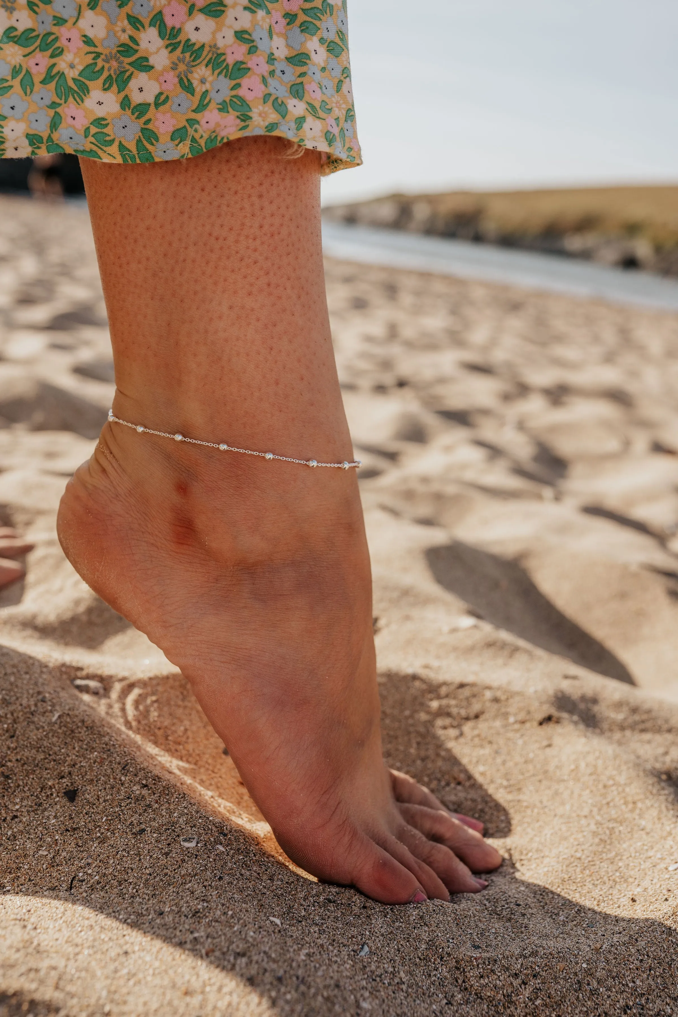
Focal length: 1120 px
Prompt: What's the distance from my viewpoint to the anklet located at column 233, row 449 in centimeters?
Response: approximately 37.8 cm

